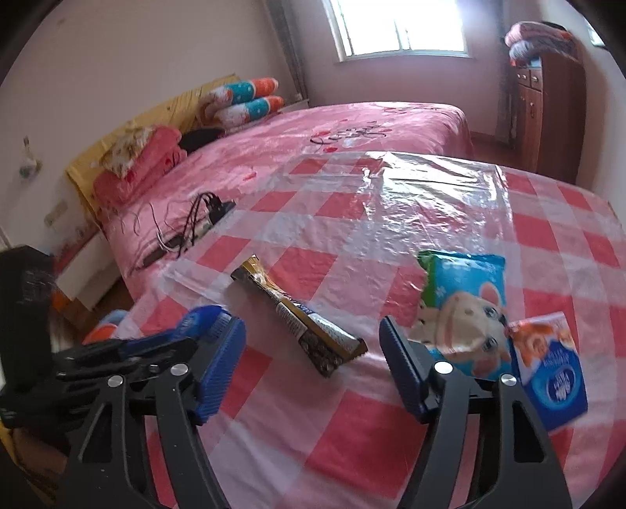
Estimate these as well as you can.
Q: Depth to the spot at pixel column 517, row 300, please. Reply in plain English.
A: Its depth is about 13.5 centimeters.
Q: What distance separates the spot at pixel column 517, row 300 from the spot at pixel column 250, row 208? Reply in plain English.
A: It comes to 34.2 centimeters.
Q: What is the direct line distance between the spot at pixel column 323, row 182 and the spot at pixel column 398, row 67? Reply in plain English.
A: Around 240.8 centimeters.
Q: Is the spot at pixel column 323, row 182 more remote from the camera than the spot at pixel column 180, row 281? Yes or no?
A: yes
